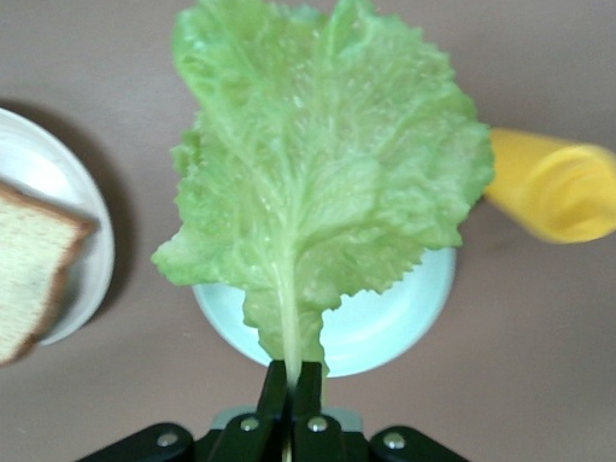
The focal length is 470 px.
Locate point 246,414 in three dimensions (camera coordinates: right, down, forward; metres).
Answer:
(-0.016, 0.048, 0.123)

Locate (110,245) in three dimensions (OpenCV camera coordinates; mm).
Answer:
(-152, 11, 366)

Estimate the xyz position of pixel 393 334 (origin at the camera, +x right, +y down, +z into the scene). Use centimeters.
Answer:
(7.0, 8.4, 37.9)

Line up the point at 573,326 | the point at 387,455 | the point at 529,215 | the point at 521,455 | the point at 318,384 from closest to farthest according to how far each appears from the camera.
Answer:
the point at 387,455 < the point at 318,384 < the point at 529,215 < the point at 573,326 < the point at 521,455

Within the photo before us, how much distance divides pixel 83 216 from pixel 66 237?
0.065 ft

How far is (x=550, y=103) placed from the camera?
33.4cm

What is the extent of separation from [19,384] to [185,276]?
36.3 cm

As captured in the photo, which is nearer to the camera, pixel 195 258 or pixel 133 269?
pixel 195 258

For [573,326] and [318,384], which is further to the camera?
[573,326]

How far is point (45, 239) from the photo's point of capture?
35.6 centimetres

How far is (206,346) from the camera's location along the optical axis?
41.1 cm

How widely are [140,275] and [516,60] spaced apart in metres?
0.339

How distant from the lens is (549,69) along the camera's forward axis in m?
0.328

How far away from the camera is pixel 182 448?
4.35 inches

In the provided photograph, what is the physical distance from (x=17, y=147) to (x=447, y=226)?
34.1 centimetres

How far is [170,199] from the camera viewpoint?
37.6 centimetres

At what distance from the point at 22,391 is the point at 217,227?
38.5cm

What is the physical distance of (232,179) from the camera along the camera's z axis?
158 millimetres

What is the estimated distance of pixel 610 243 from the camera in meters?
0.362

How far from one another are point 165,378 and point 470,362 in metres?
0.269

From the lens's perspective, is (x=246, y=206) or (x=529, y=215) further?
(x=529, y=215)

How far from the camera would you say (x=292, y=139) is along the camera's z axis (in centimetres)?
15.1

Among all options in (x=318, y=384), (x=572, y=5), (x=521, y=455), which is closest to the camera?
(x=318, y=384)
